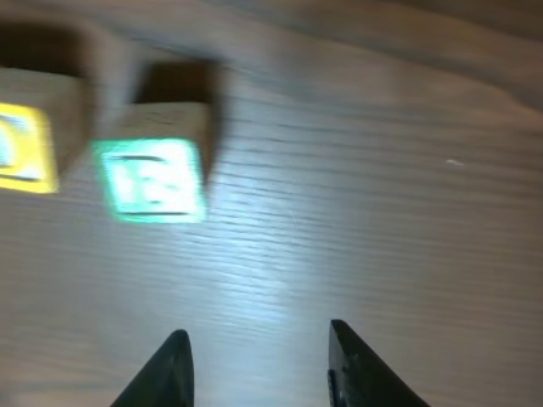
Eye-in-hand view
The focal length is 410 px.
[INFO] true distance the spot at x=432, y=208 to the spot at x=32, y=223: 168 mm
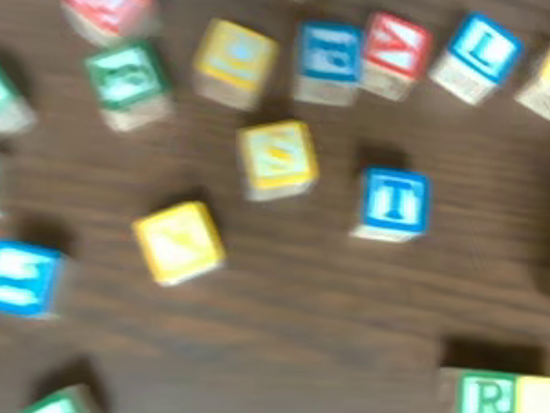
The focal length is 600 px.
[INFO] true distance the spot at x=483, y=351 to the spot at x=64, y=39: 280 mm
